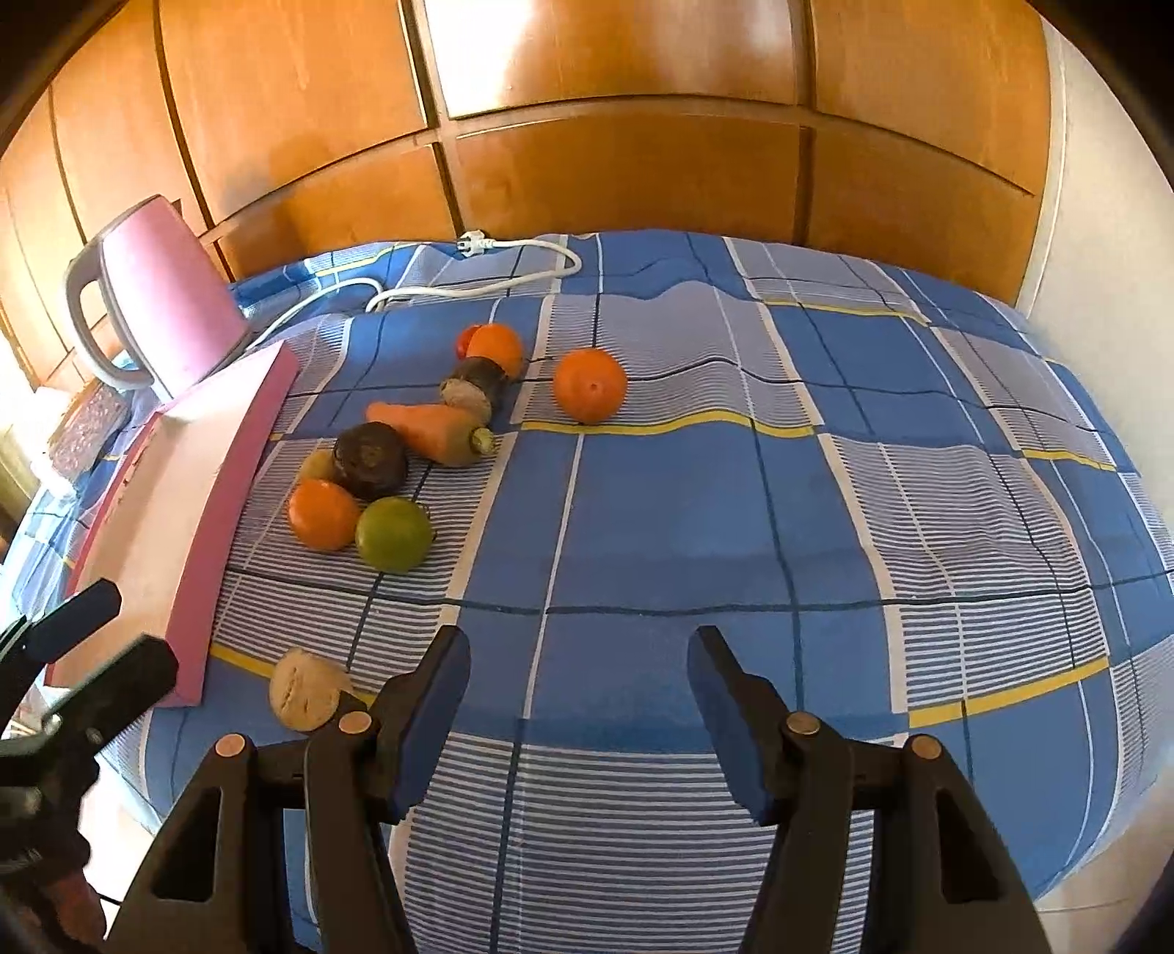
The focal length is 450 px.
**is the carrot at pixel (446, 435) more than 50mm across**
No

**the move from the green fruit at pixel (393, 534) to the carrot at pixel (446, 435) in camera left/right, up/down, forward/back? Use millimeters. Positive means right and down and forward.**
11, -46, 37

